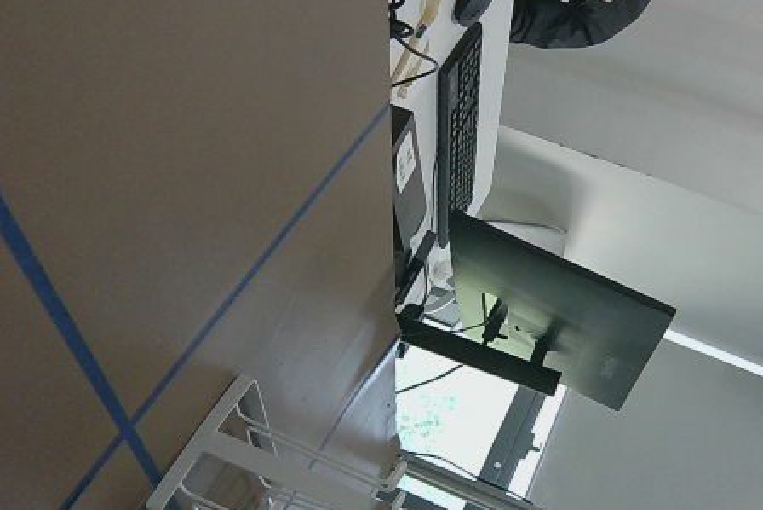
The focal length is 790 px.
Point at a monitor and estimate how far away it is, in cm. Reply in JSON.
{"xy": [571, 321], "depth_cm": 113.8}
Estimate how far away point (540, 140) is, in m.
2.422
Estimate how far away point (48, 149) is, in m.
0.386
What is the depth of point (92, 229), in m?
0.438
